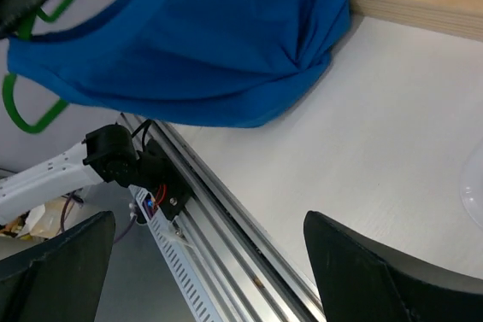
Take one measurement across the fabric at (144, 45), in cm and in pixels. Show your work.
Physical size ~ 36.5 cm
Opposite edges: (10, 45), (332, 45)
Apparent size = 332 - 10 = 322 px
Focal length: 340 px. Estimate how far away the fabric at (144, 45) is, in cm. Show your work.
Depth = focal length * physical size / apparent size = 340 * 36.5 / 322 = 38.5 cm
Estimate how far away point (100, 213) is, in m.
0.134
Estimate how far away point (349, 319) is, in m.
0.101
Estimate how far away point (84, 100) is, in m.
0.382
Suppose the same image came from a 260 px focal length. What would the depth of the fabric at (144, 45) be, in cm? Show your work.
Depth = focal length * physical size / apparent size = 260 * 36.5 / 322 = 29.5 cm
